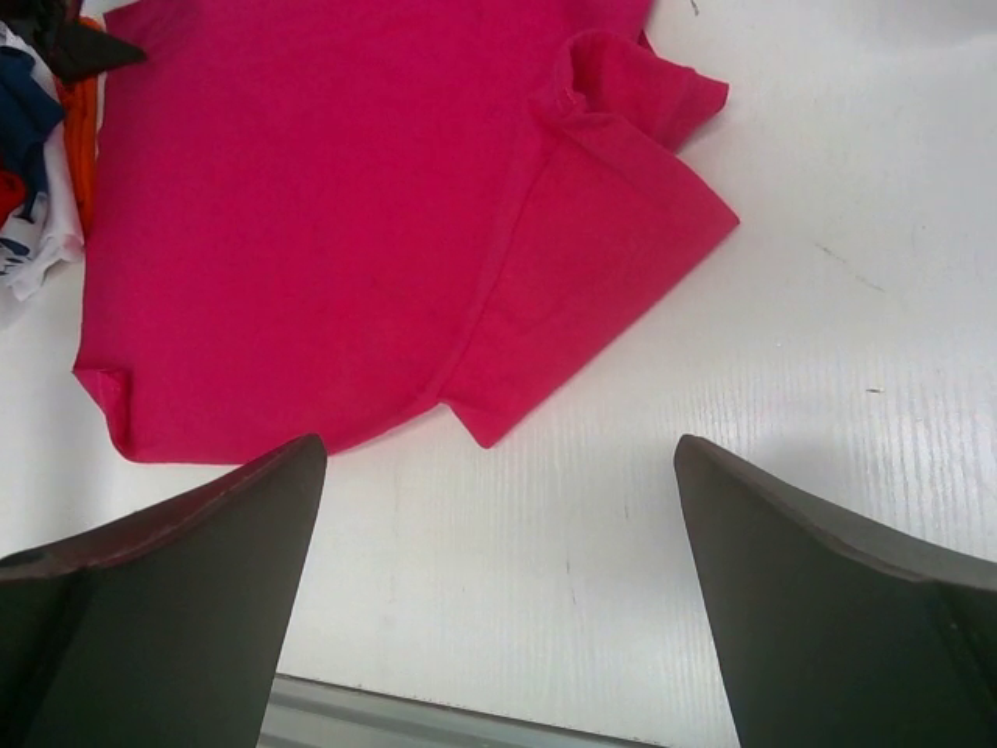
Prompt: How much do the fingers need to go left or right to get in line with the cloth near 402,206, in inches?
Response: 2.7 in left

Prompt: How far forward until the jaws are level with the cloth near 402,206, in inches?
Response: 11.3 in

